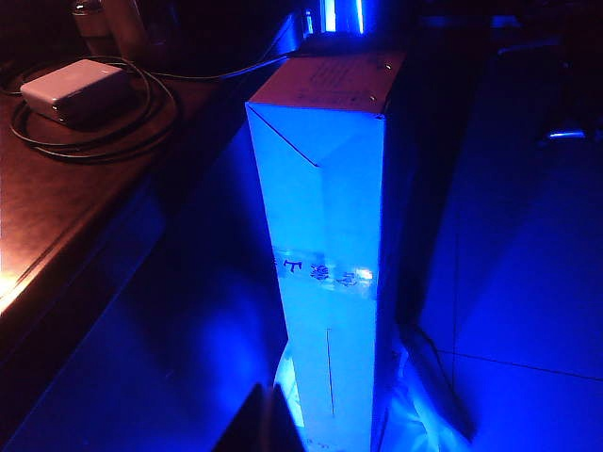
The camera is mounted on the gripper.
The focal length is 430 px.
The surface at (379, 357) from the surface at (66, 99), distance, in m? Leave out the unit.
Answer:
0.458
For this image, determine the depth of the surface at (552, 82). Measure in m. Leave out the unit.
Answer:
1.996
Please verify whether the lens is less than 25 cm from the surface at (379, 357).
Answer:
No
